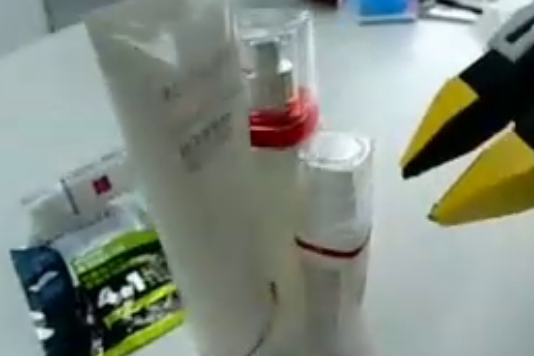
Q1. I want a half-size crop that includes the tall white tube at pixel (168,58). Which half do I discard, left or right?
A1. right

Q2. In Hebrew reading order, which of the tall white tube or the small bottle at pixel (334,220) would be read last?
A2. the tall white tube

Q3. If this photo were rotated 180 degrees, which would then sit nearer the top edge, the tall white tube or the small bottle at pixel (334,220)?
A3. the small bottle

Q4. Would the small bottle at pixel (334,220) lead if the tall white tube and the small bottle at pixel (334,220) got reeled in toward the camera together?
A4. no

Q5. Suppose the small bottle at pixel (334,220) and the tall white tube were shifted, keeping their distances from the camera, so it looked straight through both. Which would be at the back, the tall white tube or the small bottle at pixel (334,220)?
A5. the small bottle

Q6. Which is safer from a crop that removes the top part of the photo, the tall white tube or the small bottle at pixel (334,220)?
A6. the small bottle

